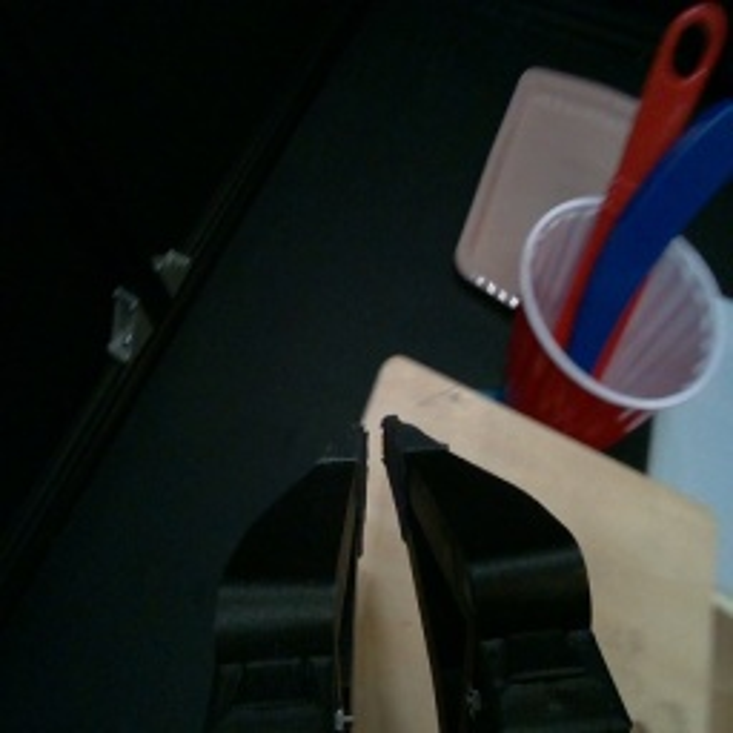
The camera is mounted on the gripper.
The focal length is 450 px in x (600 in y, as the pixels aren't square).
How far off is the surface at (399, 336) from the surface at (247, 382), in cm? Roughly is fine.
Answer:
About 12 cm
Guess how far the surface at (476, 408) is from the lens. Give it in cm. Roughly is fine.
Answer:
About 22 cm
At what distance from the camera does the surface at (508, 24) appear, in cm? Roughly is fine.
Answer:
About 51 cm
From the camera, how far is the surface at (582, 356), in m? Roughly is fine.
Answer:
About 0.25 m
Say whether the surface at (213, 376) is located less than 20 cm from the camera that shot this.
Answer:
No
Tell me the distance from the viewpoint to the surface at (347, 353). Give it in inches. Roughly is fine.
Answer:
About 14 in
